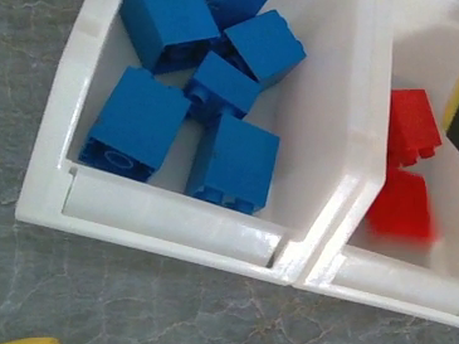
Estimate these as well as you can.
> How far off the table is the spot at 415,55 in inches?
About 1.2in
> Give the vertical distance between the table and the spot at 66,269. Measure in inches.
About 0.0in
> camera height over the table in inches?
About 9.2in
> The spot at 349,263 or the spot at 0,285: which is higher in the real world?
The spot at 349,263
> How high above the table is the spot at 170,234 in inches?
About 1.4in
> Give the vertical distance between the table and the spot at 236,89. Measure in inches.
About 1.4in
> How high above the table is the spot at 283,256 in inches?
About 1.6in
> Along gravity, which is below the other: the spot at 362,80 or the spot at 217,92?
The spot at 217,92
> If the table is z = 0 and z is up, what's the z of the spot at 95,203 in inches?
About 1.5in
